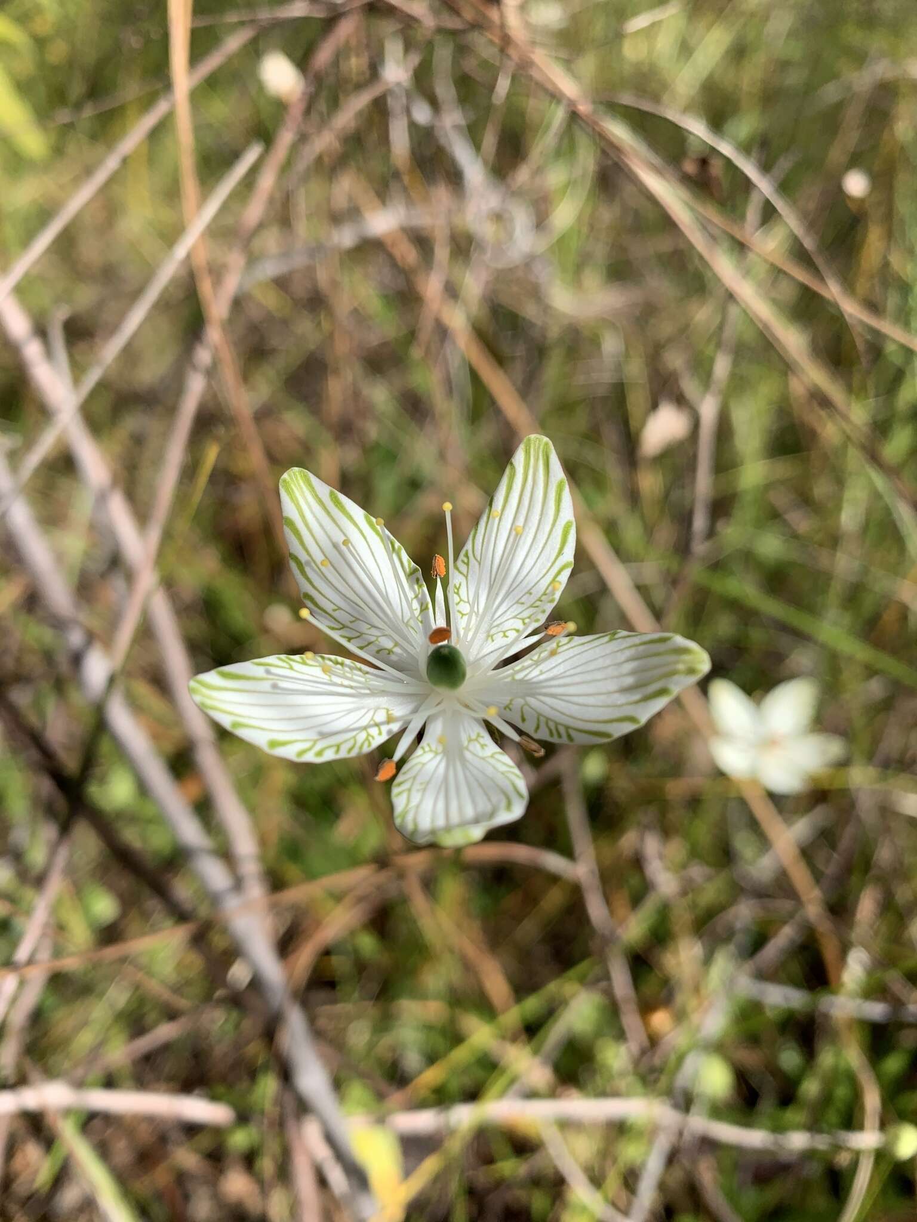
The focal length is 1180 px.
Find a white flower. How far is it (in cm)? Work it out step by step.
Location: (444, 653)
Edge pixels: (191, 685), (697, 645)
Apparent size = sqrt((697 - 191)^2 + (685 - 645)^2) = 508 px
Physical size: about 3.7 cm
Depth = focal length * physical size / apparent size = 1180 * 3.7 / 508 = 8.6 cm
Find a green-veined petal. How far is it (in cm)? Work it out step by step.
Location: (307, 705)
Edge pixels: (192, 696), (415, 710)
Apparent size = sqrt((415 - 192)^2 + (710 - 696)^2) = 223 px
Physical size: about 1.6 cm
Depth = focal length * physical size / apparent size = 1180 * 1.6 / 223 = 8.5 cm
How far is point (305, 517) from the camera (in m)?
0.084
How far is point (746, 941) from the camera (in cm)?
12.2
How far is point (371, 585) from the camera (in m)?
0.088
